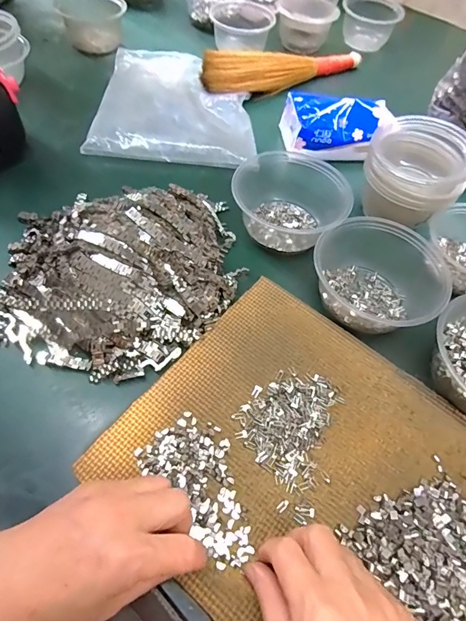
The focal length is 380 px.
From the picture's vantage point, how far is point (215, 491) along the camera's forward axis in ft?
0.999

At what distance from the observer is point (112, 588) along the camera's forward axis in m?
0.216

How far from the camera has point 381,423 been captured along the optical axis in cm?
35.4

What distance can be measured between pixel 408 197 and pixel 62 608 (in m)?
0.487

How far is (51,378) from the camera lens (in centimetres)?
35.4

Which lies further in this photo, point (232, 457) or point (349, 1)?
point (349, 1)

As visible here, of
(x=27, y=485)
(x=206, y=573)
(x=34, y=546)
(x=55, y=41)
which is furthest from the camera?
(x=55, y=41)

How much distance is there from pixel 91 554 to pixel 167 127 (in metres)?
0.511

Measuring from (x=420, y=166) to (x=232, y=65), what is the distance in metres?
0.326

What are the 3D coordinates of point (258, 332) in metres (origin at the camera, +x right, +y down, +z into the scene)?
(0.026, 0.023, 0.392)

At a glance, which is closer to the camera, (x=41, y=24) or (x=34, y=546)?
(x=34, y=546)

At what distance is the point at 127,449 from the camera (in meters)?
0.317

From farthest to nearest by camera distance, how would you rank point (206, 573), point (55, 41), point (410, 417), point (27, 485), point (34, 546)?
point (55, 41), point (410, 417), point (27, 485), point (206, 573), point (34, 546)

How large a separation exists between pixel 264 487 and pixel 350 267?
0.873 feet

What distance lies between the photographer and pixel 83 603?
211 mm

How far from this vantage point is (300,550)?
24.5cm

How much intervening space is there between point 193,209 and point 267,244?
0.094m

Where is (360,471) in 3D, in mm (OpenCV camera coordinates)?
(109, 137, 327)

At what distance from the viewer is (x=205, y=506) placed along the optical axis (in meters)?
0.297

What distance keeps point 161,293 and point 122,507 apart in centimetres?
19.3

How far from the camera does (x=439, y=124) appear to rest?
0.443m

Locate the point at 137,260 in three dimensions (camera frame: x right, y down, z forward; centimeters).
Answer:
(-9.0, -4.8, 36.5)

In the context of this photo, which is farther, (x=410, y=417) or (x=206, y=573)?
(x=410, y=417)
